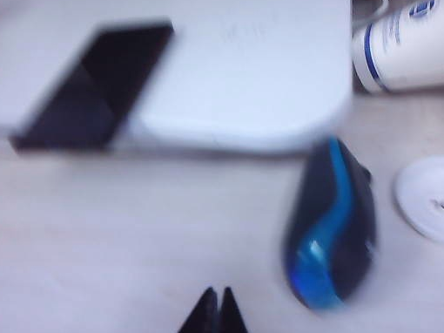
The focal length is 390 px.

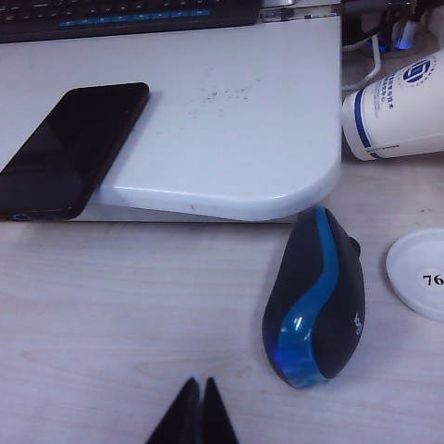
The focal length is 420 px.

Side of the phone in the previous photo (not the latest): left.
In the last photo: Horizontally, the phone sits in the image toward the left.
